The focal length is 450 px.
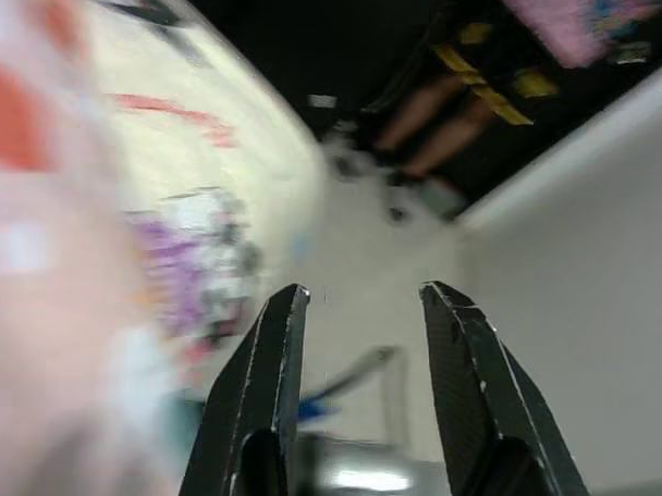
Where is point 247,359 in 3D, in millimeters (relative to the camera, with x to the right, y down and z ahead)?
(-15, 20, 80)

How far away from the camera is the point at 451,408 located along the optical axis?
85 mm

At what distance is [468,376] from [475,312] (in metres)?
0.01

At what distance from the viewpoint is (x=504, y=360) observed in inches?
3.13

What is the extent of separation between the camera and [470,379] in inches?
3.11

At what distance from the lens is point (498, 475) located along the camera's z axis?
72 mm

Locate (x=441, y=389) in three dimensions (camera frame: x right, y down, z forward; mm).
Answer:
(23, 29, 91)

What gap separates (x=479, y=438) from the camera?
0.07 meters

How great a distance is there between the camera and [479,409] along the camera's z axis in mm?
74

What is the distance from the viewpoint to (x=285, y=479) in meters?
0.07

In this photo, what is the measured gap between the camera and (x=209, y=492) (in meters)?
0.06

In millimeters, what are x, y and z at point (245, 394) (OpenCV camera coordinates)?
(-14, 24, 73)

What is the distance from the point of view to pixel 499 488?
72 mm
